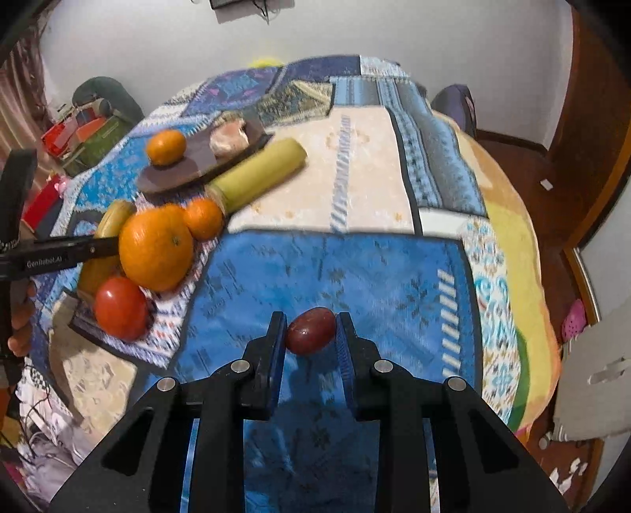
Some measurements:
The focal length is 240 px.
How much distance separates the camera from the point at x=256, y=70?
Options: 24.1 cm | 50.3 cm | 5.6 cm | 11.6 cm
50.3 cm
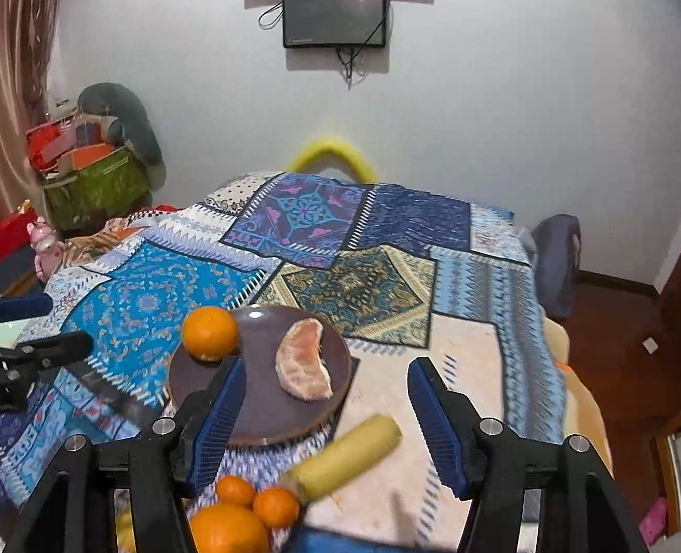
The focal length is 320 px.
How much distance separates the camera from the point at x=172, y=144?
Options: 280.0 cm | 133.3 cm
133.3 cm
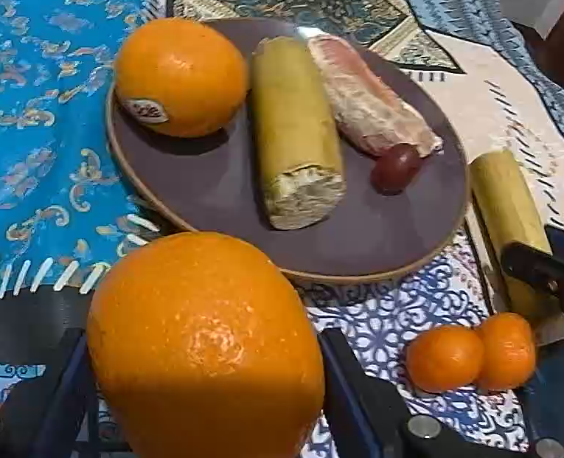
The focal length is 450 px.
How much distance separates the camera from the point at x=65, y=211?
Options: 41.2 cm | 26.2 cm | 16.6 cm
16.6 cm
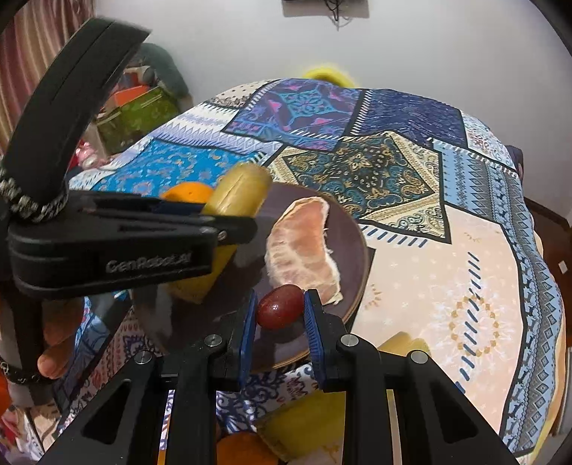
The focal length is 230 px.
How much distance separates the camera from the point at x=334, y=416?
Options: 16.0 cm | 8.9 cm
8.9 cm
